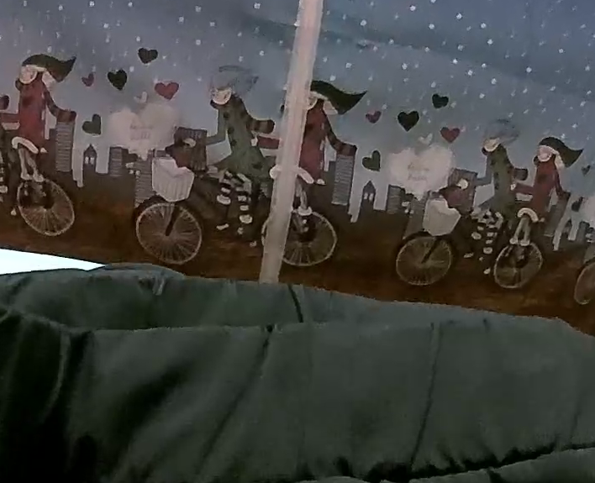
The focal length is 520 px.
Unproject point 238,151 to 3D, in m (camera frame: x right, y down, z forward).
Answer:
(-0.076, -0.120, 0.673)

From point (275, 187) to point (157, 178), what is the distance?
0.520 ft

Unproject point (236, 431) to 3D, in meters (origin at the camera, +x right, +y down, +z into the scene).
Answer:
(-0.017, 0.052, 0.134)

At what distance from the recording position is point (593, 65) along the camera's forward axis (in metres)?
0.69

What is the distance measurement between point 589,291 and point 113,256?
83.5 centimetres

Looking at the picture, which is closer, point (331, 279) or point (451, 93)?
point (451, 93)

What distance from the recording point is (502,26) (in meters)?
0.65

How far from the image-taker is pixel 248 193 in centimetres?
69.7

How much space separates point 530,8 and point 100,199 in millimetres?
670

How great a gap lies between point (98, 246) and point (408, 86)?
48.7 cm

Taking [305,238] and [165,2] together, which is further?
[305,238]

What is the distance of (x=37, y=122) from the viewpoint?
2.087ft

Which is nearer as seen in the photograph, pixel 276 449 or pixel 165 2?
pixel 276 449

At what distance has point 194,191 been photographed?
68.9cm

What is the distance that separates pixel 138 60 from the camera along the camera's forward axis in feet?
2.02

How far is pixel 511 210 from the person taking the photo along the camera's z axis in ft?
2.48

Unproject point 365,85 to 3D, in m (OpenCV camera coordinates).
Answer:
(0.088, -0.209, 0.656)

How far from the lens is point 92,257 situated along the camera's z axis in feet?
2.37

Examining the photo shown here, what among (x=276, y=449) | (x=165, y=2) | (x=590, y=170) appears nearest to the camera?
(x=276, y=449)

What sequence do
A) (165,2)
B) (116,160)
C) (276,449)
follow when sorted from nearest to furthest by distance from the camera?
(276,449) → (165,2) → (116,160)

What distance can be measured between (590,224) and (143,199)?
724 mm

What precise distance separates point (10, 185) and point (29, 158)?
0.181 feet

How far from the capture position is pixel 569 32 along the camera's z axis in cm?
66.1
